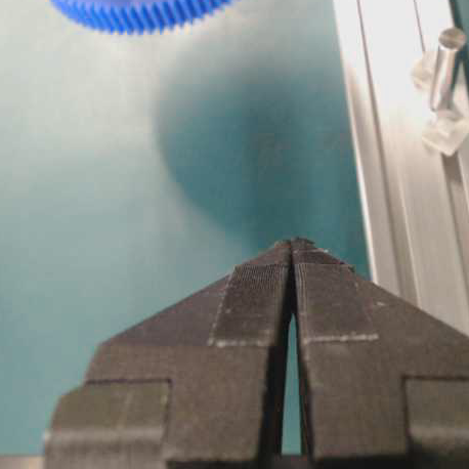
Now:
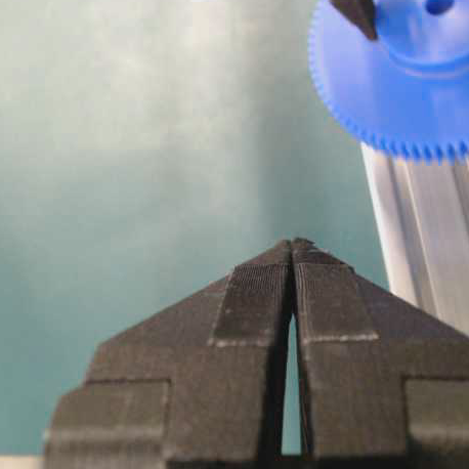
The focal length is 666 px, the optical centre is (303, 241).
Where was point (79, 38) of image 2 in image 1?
[61, 17]
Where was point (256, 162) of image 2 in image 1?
[244, 167]
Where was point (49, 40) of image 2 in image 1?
[29, 17]
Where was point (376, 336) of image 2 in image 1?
on the gripper
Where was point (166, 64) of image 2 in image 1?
[153, 53]
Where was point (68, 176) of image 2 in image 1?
[43, 168]
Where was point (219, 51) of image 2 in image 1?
[211, 44]
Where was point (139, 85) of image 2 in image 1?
[124, 74]
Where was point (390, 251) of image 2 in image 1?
[379, 274]
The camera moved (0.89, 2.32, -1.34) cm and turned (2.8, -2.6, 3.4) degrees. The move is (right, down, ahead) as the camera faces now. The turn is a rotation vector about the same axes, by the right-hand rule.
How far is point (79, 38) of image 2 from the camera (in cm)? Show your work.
In image 1: (61, 17)
Lens distortion: small
With the camera's turn undone = (61, 17) rotated by (-2.8, 2.6, -3.4) degrees = (86, 69)
Parallax in y = 69 − 38 = 31 px
Pixels from centre = 69 − 241 = -172 px
Depth = (focal length × move down − pixels from centre × move ahead) / parallax = (666 × 2.32 − (-172) × (-1.34)) / 31 = (1545.12 − 230.48) / 31 = 1314.64 / 31 = 42.4 cm
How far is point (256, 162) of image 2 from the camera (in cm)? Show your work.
In image 1: (244, 167)
Lens distortion: small
With the camera's turn undone = (244, 167) rotated by (-2.8, 2.6, -3.4) degrees = (271, 203)
Parallax in y = 203 − 162 = 41 px
Pixels from centre = 203 − 241 = -38 px
Depth = (focal length × move down − pixels from centre × move ahead) / parallax = (666 × 2.32 − (-38) × (-1.34)) / 41 = (1545.12 − 50.92) / 41 = 1494.2 / 41 = 36.4 cm
